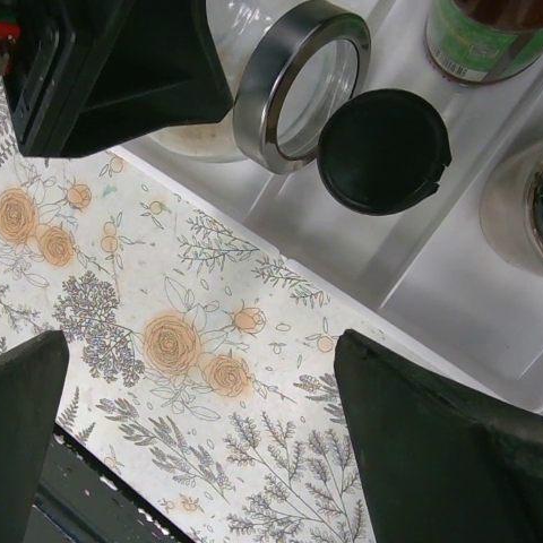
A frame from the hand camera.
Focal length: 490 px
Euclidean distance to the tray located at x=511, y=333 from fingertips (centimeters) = 18.4
